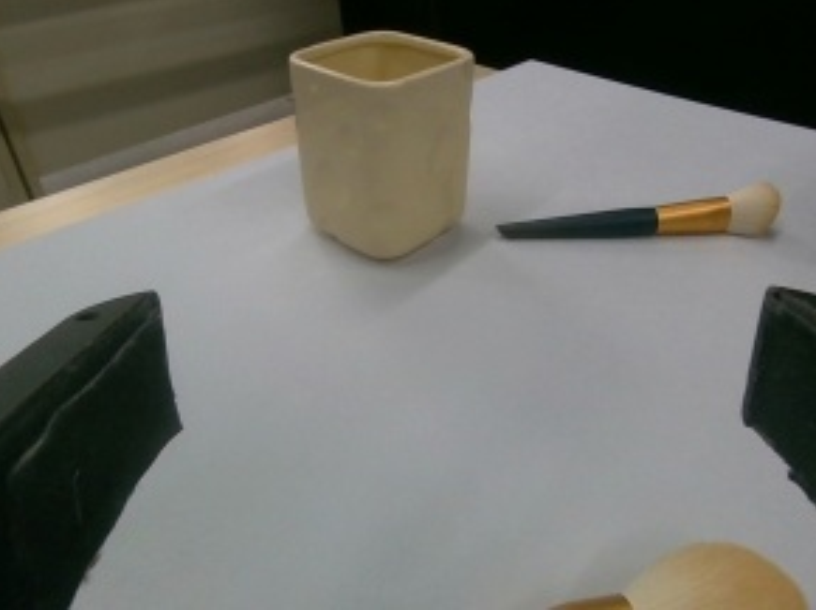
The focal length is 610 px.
**Question:** If a person has spotted the gold ferrule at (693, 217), is looking leftward in the picture the right advice for finding the cup?
**Answer:** Yes.

**Question:** Printed on a clear overhead transparency and flipped over, which side of the gold ferrule would the cup show up on, right or left?
**Answer:** Right.

